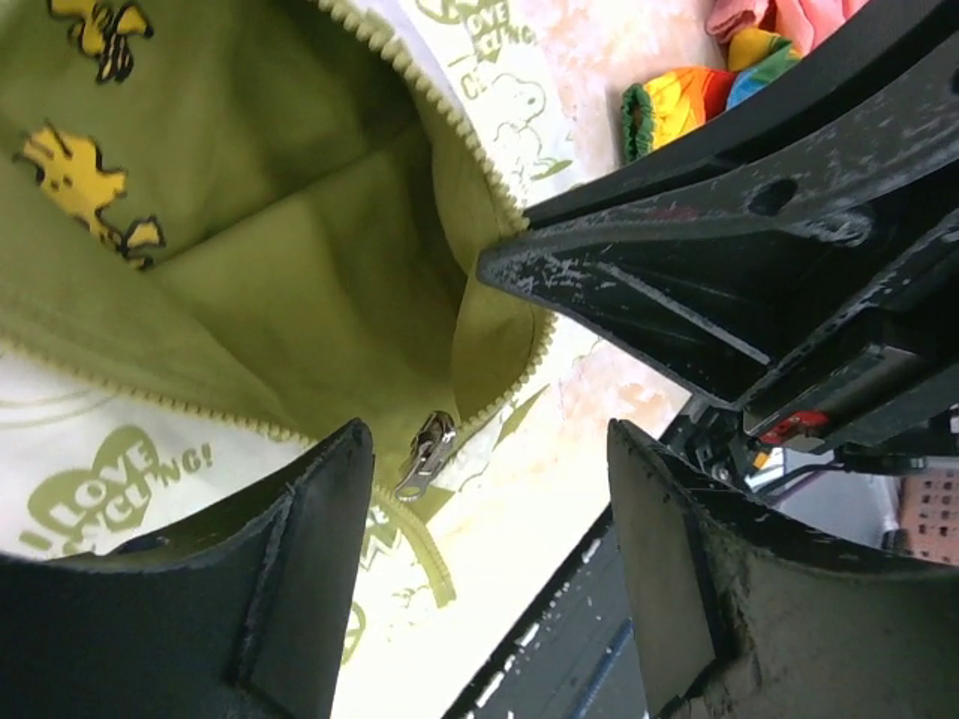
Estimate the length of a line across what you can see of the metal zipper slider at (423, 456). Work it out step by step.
Real size ≈ 1.1 cm
Edges: (411, 450), (443, 466)
Size in pixels = √((443 - 411)² + (466 - 450)²) = 36 px
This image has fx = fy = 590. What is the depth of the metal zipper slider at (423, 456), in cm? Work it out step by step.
Depth = focal length × real size / size in pixels = 590 × 1.1 / 36 = 18.0 cm
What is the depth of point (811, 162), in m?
0.10
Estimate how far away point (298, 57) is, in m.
0.22
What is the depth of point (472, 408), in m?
0.19
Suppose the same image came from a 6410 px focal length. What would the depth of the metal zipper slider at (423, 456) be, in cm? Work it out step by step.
Depth = focal length × real size / size in pixels = 6410 × 1.1 / 36 = 195.9 cm
